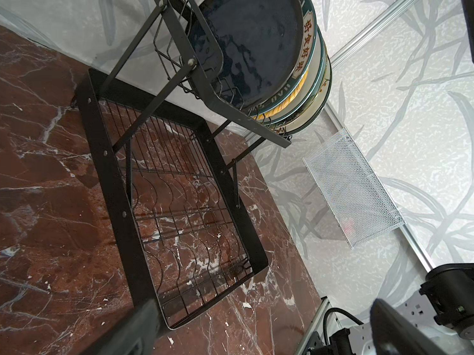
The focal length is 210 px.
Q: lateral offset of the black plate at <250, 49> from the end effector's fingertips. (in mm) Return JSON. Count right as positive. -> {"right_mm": -20}
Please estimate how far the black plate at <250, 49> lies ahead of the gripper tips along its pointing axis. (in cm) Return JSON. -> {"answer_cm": 32.4}
